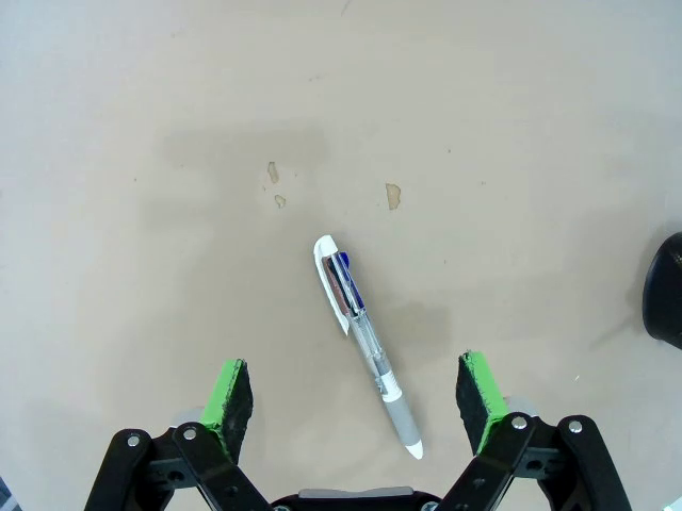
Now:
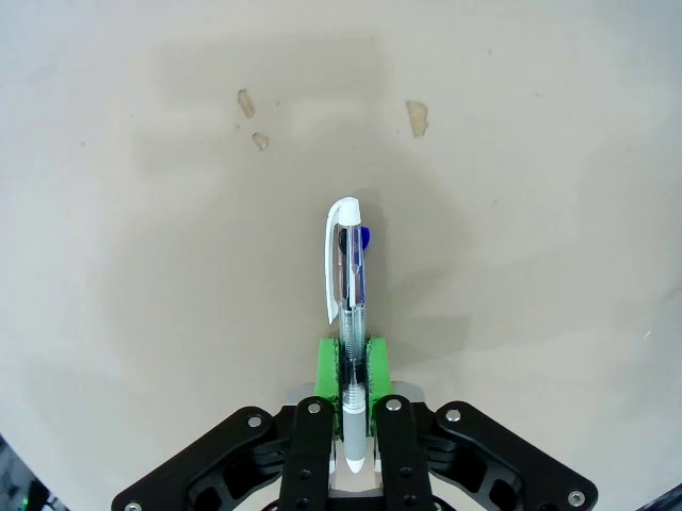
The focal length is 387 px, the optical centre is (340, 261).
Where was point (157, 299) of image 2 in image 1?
[177, 316]
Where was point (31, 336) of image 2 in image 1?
[46, 339]
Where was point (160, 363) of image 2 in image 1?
[167, 373]
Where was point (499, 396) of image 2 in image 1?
[449, 422]
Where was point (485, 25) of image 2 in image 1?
[447, 130]
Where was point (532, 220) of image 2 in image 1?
[475, 275]
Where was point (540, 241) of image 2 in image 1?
[481, 291]
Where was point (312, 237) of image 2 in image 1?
[310, 277]
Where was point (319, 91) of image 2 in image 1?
[326, 170]
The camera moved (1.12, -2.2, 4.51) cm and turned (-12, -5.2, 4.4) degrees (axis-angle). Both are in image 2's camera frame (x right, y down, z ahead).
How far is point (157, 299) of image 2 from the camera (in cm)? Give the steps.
In image 1: (177, 316)
Lens distortion: too large to triangulate
Depth by eye ≈ 15.0 cm
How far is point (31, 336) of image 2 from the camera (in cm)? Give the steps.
In image 1: (46, 339)
Lens distortion: too large to triangulate
Depth by eye ≈ 16.1 cm
